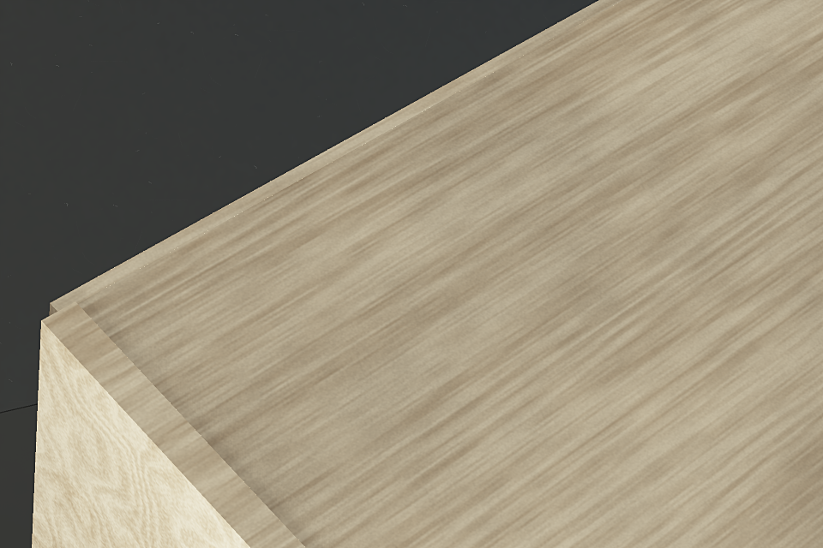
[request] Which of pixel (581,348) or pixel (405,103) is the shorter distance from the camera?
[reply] pixel (581,348)
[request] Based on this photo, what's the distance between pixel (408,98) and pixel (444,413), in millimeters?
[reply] 1748 millimeters
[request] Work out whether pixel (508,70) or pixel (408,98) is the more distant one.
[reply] pixel (408,98)
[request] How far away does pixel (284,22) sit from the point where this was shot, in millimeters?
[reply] 2290 millimeters
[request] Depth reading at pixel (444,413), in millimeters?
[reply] 513 millimeters
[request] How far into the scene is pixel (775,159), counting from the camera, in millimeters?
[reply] 588 millimeters
